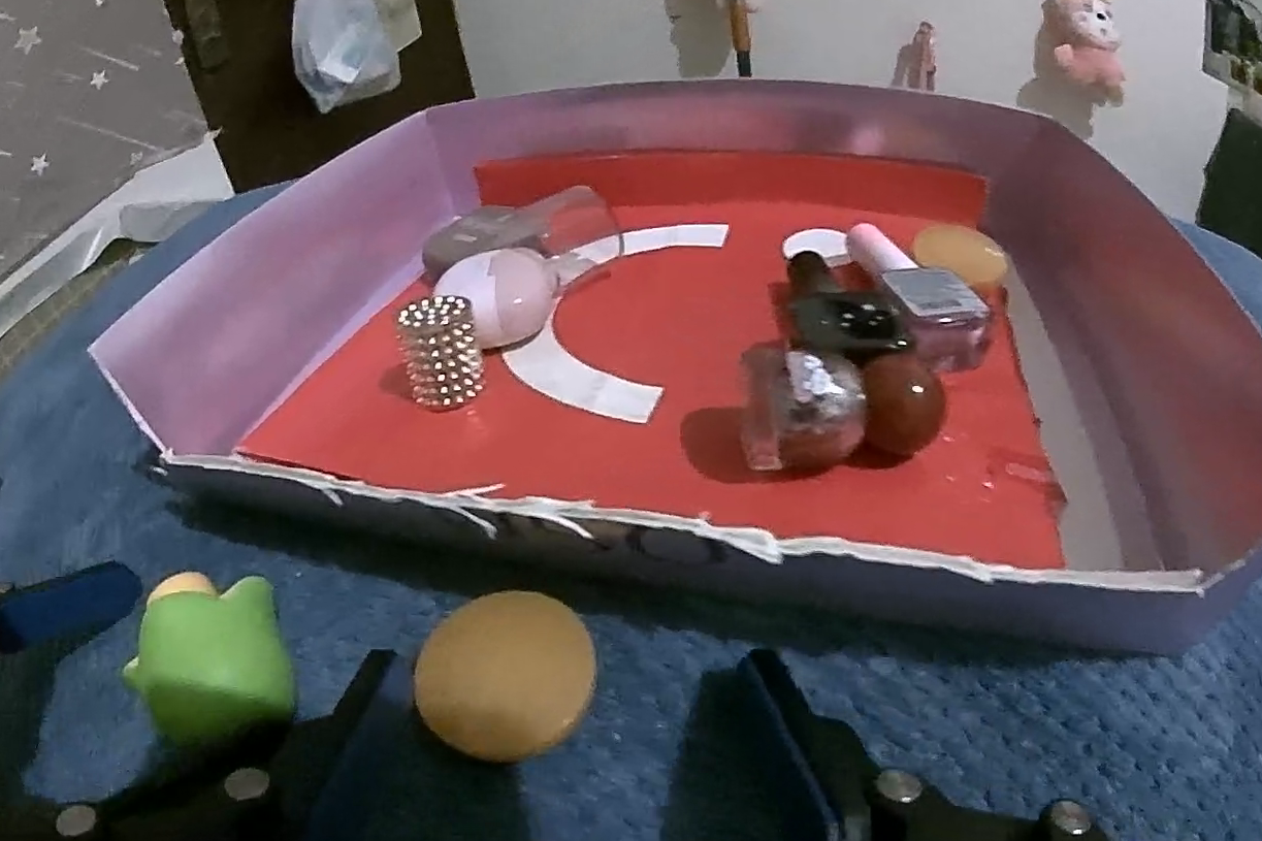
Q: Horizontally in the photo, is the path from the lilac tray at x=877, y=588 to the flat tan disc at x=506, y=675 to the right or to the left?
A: left
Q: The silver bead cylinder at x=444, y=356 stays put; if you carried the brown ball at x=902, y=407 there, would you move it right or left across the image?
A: left
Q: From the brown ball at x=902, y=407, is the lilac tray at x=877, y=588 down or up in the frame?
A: down
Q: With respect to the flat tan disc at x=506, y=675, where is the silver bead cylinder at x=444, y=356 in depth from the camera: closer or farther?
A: farther
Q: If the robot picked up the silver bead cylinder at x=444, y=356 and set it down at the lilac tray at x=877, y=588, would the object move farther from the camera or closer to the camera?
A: closer
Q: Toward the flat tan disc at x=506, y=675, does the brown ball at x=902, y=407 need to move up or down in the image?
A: down
